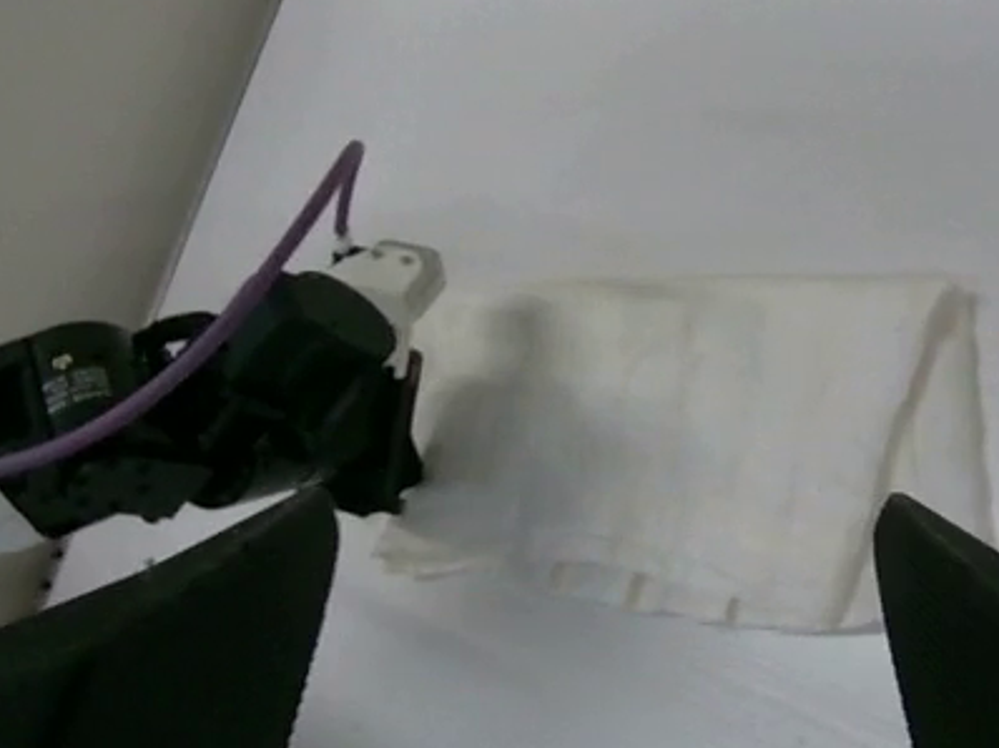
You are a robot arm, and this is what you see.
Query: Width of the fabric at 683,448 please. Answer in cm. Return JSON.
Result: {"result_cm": 19.5}
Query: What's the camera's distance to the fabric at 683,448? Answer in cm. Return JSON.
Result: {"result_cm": 56.2}
